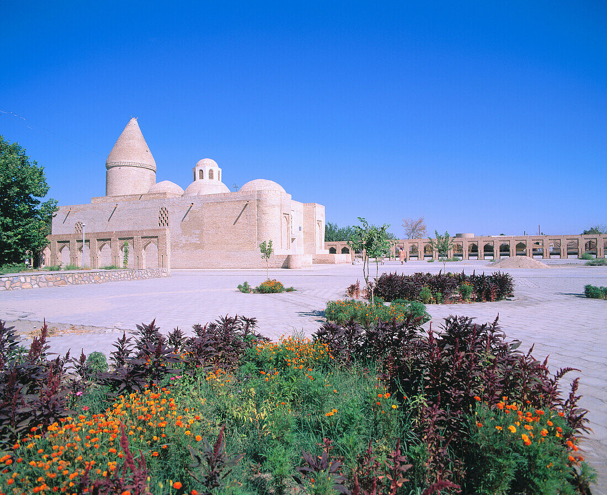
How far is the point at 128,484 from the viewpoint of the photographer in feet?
5.62

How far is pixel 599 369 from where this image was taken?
400 cm

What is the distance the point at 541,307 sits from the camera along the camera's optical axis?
8.35 metres

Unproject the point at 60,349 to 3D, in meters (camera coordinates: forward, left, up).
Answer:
(4.98, 3.37, -1.41)

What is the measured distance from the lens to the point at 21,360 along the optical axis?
312 cm

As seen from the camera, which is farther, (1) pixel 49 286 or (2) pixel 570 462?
(1) pixel 49 286

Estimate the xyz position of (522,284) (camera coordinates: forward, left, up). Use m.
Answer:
(13.98, -8.54, -1.43)

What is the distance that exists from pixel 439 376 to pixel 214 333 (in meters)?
2.39

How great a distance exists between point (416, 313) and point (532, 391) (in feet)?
12.8

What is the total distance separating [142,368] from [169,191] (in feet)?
126

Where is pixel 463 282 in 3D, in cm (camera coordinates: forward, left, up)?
(996, -444, -97)

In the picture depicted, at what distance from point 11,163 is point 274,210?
1866 cm

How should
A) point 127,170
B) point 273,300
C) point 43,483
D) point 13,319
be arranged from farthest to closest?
1. point 127,170
2. point 273,300
3. point 13,319
4. point 43,483

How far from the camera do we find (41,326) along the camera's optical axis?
6848 mm

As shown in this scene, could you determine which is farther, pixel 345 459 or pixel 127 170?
pixel 127 170

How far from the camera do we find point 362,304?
663 cm

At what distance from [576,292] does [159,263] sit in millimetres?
20994

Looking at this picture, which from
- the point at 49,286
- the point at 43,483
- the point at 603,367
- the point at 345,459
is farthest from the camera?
the point at 49,286

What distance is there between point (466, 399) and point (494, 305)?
753cm

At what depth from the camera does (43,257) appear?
94.0 feet

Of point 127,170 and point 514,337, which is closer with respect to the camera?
point 514,337

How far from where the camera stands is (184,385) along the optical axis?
117 inches

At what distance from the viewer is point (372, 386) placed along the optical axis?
306cm
